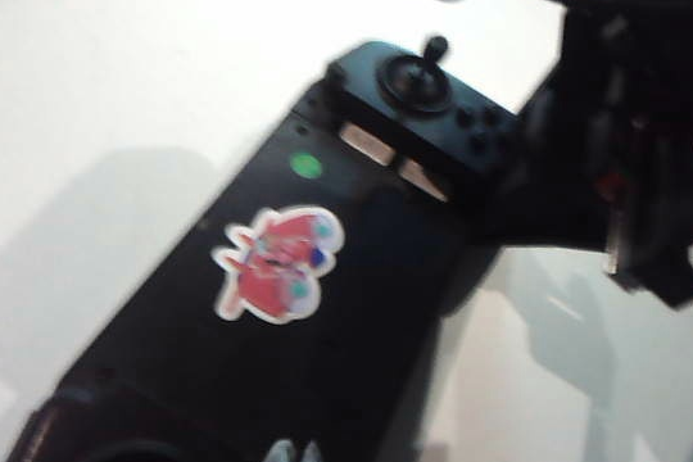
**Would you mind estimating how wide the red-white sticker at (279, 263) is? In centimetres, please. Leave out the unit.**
3.5

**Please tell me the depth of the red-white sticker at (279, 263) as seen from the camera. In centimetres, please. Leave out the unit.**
17.7

